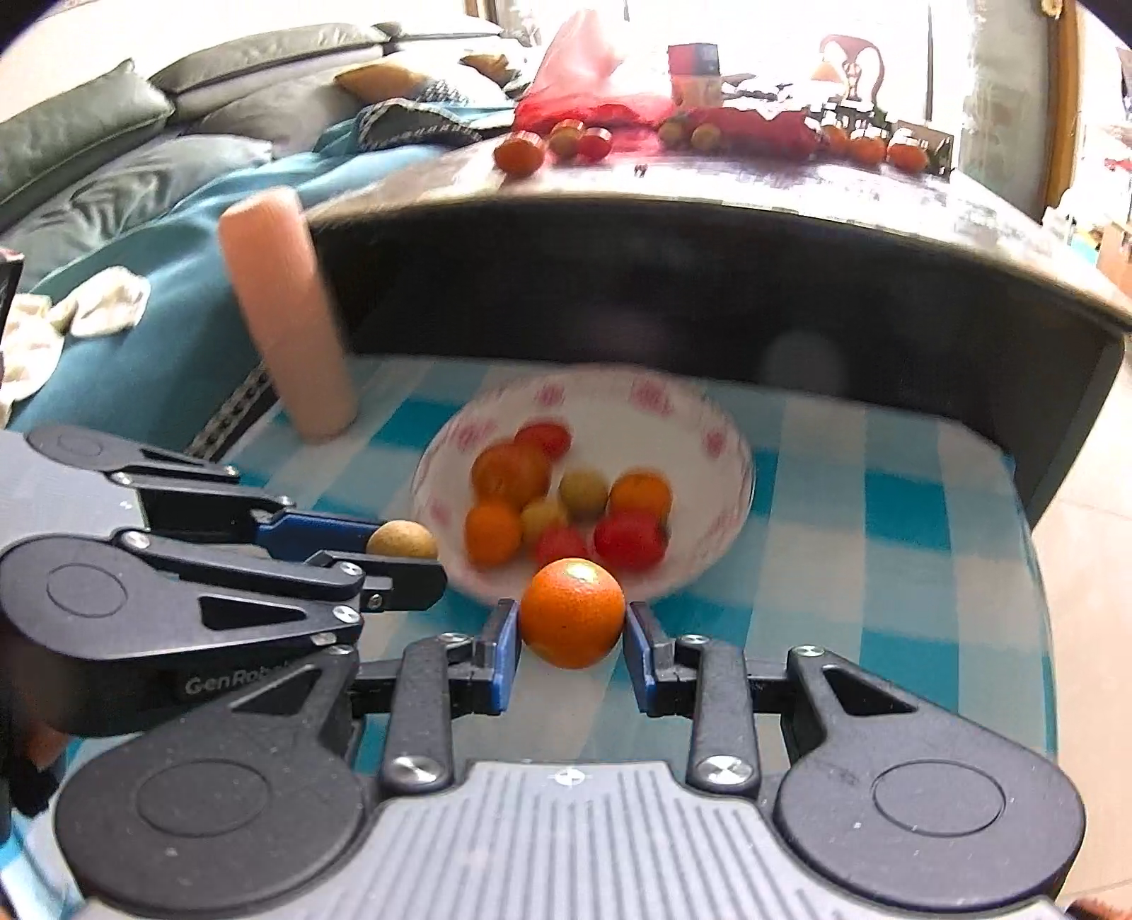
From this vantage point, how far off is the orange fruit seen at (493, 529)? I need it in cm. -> About 25.2cm.
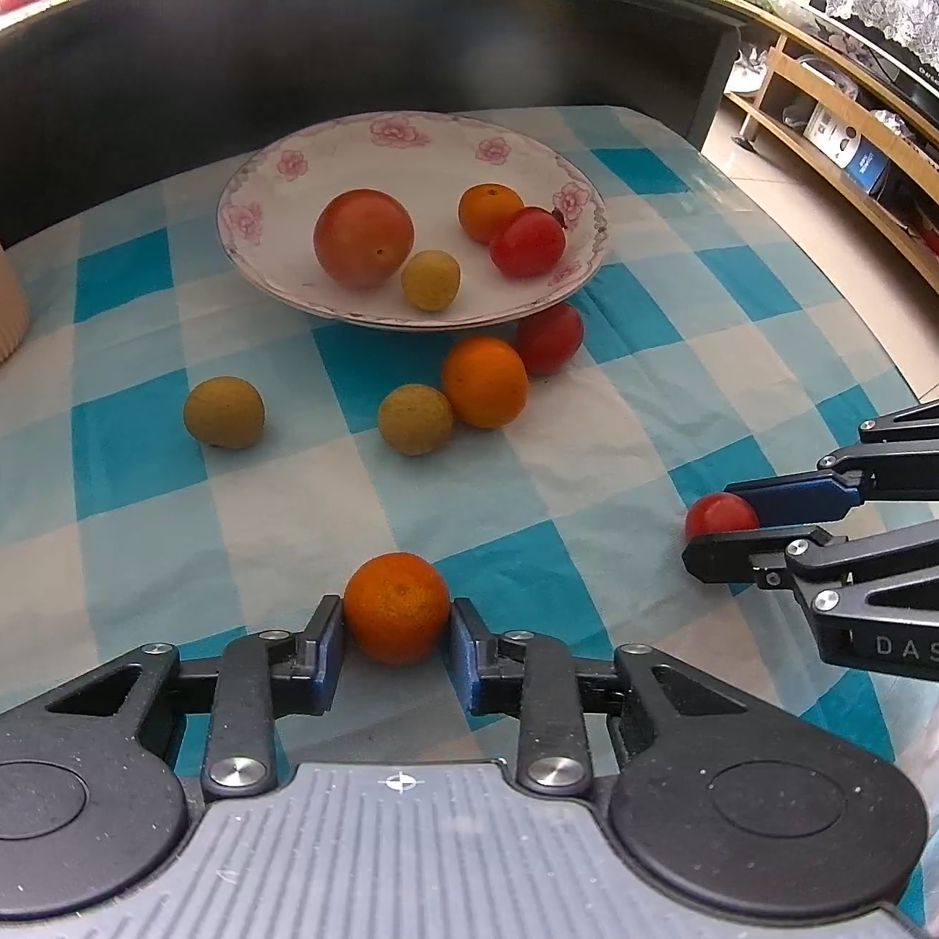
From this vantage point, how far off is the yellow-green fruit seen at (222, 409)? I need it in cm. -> About 18.3cm.
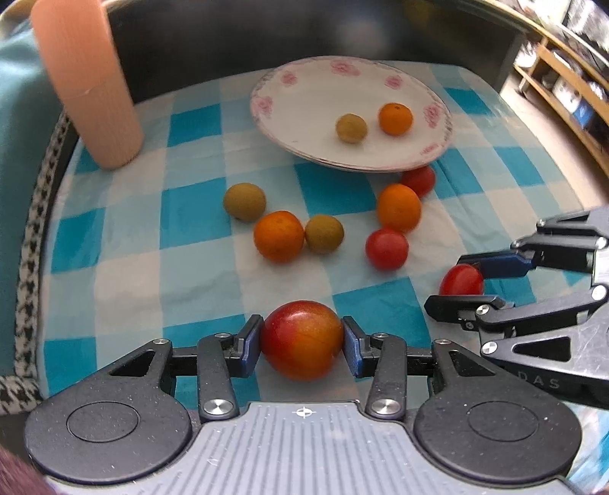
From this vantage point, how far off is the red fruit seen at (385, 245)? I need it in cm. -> About 17.5cm.
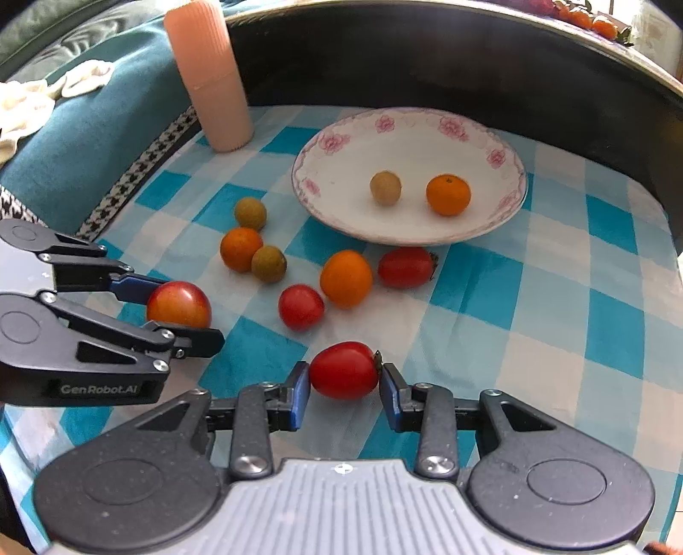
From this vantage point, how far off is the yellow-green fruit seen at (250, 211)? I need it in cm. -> About 23.9cm.
